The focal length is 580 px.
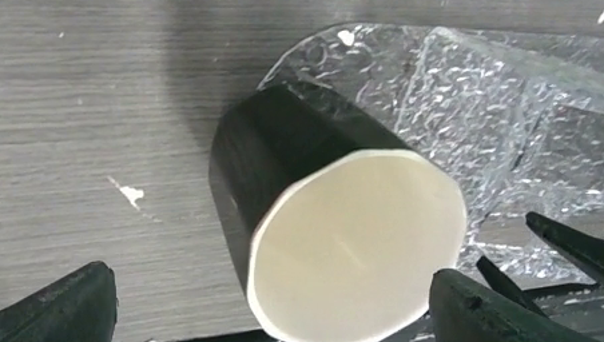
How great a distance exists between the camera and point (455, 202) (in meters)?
0.204

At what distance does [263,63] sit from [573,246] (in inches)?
6.25

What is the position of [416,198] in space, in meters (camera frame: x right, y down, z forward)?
(0.040, 0.010, 0.204)

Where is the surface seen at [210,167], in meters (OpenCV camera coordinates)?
(-0.043, -0.001, 0.271)

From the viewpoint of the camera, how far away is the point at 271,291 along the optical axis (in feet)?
0.648

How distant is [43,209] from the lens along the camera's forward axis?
0.276 meters

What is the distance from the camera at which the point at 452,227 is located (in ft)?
0.690

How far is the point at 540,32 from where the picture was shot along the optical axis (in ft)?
1.075

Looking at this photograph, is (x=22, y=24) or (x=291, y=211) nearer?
(x=291, y=211)

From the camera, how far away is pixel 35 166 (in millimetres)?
267

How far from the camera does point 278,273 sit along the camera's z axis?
7.81 inches

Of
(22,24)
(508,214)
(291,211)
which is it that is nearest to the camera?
(291,211)

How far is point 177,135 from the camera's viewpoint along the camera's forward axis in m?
0.284

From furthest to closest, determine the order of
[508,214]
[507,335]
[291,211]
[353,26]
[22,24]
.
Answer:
[508,214], [353,26], [22,24], [291,211], [507,335]

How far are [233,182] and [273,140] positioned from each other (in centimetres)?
2.3

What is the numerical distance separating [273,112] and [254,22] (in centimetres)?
6.2

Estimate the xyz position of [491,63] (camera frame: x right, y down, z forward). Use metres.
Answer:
(0.101, -0.058, 0.318)

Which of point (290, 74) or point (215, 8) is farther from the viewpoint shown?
point (290, 74)

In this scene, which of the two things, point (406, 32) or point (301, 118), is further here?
point (406, 32)

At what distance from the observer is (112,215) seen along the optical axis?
290mm

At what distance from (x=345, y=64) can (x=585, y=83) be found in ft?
0.440

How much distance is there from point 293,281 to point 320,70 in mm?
126

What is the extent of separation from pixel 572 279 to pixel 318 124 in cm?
31.2
